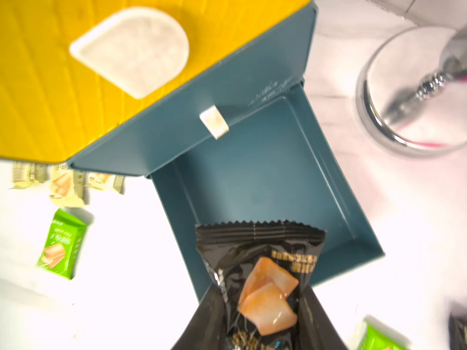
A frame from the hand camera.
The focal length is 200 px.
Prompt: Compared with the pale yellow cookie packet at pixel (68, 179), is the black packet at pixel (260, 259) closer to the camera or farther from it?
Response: closer

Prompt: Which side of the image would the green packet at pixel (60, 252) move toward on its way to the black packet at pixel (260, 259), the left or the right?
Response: right

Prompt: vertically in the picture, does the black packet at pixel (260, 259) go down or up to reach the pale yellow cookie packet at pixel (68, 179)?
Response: up

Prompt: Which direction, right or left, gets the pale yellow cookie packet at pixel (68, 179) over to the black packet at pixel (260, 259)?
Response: right

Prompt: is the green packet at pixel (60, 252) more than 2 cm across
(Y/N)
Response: Y

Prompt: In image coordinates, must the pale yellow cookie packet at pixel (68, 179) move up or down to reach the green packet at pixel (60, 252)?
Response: down

